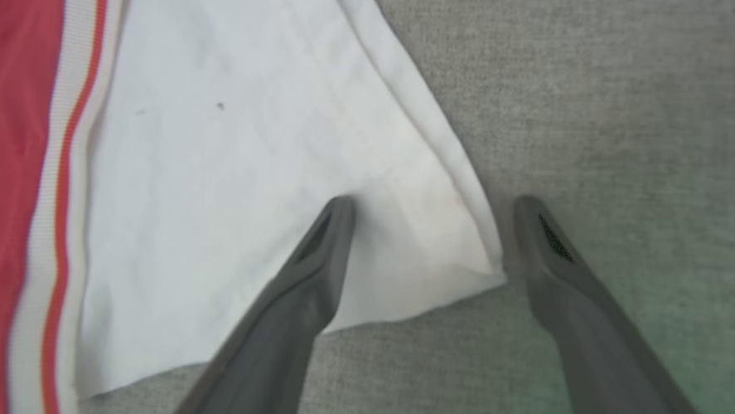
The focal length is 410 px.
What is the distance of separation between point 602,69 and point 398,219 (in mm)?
58

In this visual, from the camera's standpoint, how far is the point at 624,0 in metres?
0.083

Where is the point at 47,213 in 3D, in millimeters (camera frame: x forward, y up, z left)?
(124, -2, 88)

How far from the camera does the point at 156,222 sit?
0.115 meters

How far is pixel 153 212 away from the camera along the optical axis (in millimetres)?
115

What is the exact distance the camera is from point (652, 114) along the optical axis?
7.9cm

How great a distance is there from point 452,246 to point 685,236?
4.9cm

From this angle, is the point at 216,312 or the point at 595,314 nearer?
the point at 595,314

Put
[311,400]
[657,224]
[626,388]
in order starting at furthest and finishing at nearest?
[311,400]
[657,224]
[626,388]

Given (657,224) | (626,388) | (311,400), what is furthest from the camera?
(311,400)

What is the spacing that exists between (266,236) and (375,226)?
0.028 m

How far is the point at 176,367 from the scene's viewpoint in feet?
0.375

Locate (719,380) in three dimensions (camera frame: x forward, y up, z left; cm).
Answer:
(7.2, -3.6, -7.1)

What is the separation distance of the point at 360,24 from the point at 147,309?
9.2cm

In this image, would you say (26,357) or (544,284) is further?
(26,357)

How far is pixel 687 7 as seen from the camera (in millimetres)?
78

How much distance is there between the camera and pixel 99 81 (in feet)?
0.402

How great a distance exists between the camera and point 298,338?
75 mm

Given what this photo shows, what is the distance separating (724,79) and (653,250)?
0.041 m

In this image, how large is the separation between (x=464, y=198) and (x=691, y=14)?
2.61 inches

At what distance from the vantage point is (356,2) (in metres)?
0.102

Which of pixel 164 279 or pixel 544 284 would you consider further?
pixel 164 279

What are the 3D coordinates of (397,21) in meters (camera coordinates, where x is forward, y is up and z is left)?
(0.101, 0.047, -0.008)
